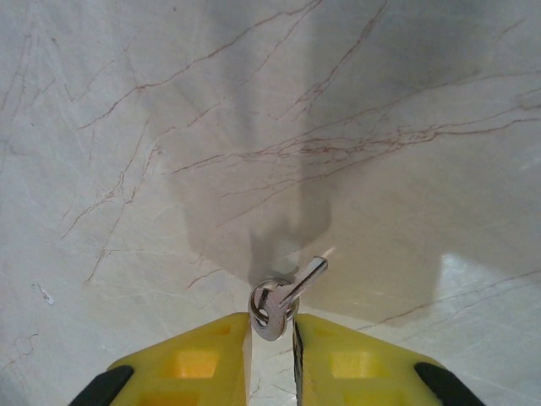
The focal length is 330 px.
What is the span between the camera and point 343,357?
2.81 inches

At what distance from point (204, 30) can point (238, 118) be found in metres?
0.021

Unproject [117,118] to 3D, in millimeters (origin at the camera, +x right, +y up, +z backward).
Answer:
(-43, 24, -94)

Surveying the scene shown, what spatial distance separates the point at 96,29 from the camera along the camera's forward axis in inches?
3.30

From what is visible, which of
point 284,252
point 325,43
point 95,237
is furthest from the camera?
point 95,237

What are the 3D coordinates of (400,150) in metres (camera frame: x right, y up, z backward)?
(0.029, 0.012, -0.072)

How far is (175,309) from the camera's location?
0.123m

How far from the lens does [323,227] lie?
87mm

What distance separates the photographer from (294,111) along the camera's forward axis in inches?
2.99

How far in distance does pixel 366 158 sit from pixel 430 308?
4.4 centimetres

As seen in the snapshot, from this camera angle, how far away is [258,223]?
0.093 metres

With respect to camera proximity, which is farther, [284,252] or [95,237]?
[95,237]

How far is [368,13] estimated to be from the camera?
2.48 inches

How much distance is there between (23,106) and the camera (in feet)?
0.342

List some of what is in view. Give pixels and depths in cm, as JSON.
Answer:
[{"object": "key", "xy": [288, 291], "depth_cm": 9.6}]

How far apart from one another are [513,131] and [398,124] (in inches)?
0.82

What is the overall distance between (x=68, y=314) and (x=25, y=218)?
50mm

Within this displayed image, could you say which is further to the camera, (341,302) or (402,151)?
(341,302)
